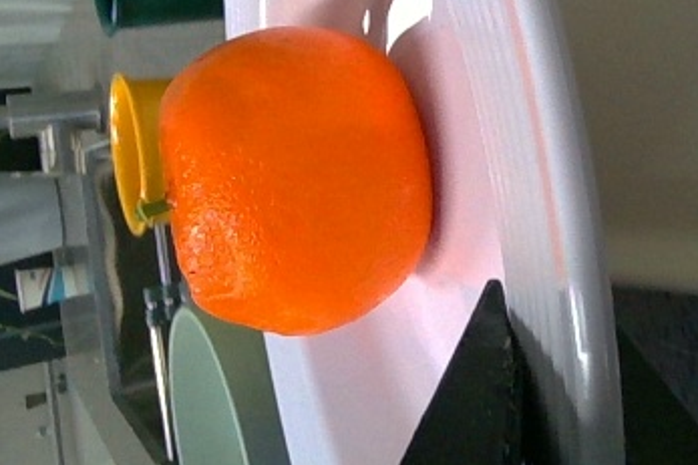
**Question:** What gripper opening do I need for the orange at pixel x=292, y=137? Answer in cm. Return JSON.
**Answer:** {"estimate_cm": 5.3}

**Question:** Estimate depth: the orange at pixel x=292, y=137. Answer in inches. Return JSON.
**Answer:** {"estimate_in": 6.1}

